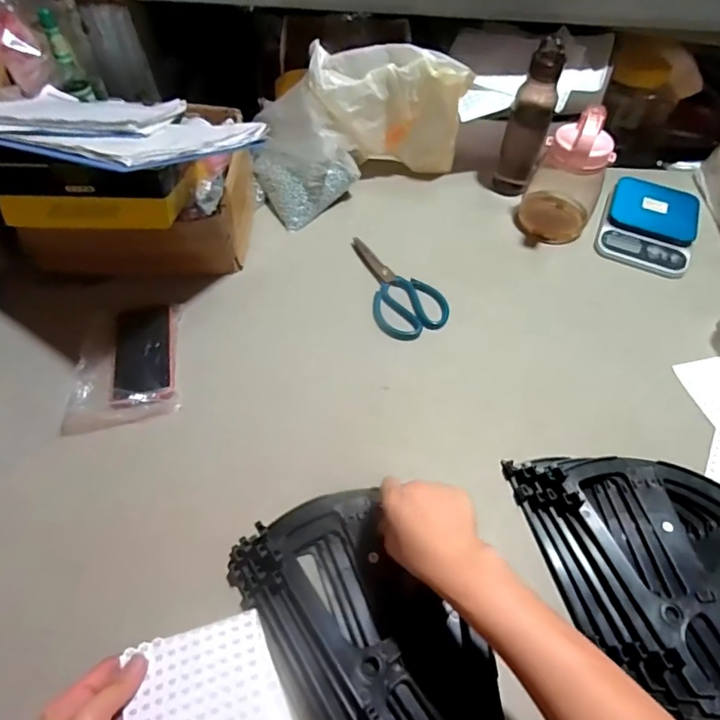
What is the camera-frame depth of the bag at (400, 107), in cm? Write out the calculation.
Edge pixels: (306, 77), (474, 77)
Physical size across the line of sight ≈ 29.1 cm
Apparent size = 474 − 306 = 168 px
Focal length ≈ 500 px
Depth = focal length × physical size ÷ apparent size = 500 × 29.1 ÷ 168 = 86.6 cm
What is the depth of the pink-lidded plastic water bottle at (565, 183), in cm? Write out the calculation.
Edge pixels: (600, 105), (540, 242)
Physical size across the line of sight ≈ 23.9 cm
Apparent size = √((600 − 540)² + (242 − 105)²) = 150 px
Depth = focal length × physical size ÷ apparent size = 500 × 23.9 ÷ 150 = 79.7 cm
